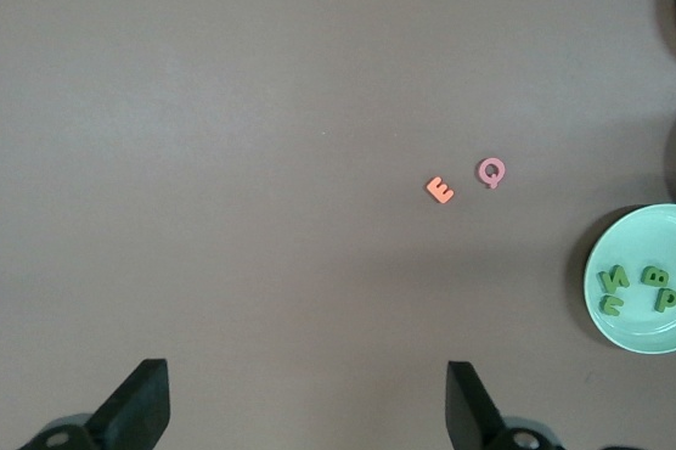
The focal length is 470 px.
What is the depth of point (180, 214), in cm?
59.9
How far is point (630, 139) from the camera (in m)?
0.60
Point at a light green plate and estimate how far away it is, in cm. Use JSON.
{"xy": [675, 240], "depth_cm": 61.8}
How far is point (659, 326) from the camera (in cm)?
63.1
